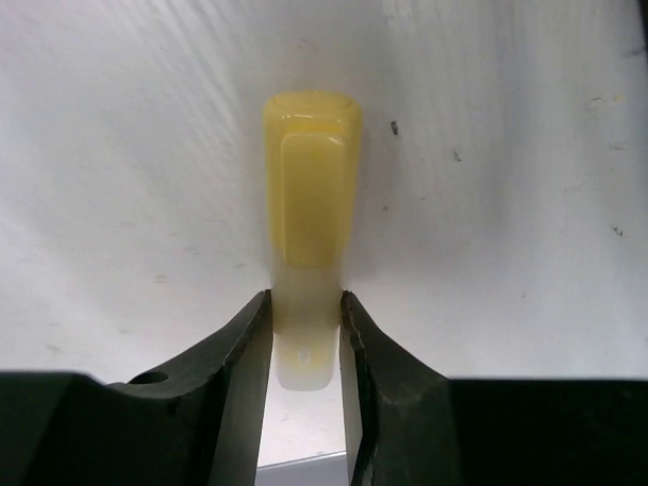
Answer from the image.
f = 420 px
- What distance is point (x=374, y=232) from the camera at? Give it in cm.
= 14.1
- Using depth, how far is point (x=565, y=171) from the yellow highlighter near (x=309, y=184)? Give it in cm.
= 8.0
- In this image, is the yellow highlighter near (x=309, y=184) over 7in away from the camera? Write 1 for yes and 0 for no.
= 0
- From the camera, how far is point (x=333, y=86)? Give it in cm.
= 10.9
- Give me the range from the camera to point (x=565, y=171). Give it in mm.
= 127
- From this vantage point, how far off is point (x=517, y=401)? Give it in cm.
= 3.2
